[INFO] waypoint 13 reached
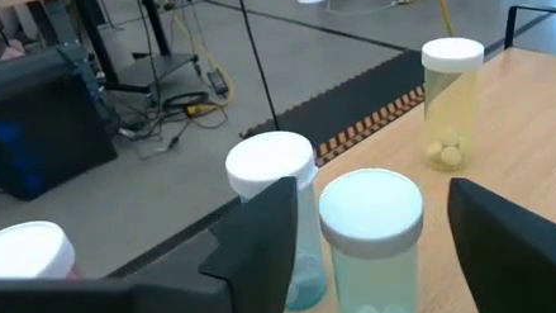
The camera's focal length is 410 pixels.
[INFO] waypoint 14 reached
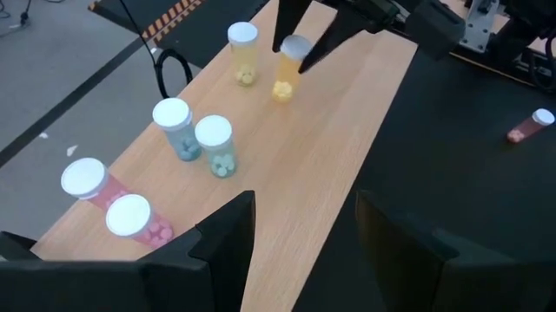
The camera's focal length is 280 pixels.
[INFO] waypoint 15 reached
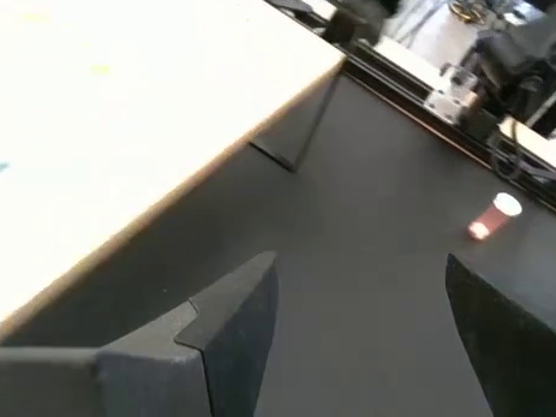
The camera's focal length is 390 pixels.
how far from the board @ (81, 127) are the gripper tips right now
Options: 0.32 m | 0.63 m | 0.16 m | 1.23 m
0.16 m
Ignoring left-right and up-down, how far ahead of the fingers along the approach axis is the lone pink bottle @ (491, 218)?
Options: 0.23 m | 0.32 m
0.32 m
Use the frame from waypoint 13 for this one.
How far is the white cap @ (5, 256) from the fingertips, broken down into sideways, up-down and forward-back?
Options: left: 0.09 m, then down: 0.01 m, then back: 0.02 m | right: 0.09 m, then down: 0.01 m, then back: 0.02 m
left: 0.09 m, then down: 0.01 m, then back: 0.02 m
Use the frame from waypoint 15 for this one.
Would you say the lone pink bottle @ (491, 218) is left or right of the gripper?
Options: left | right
right
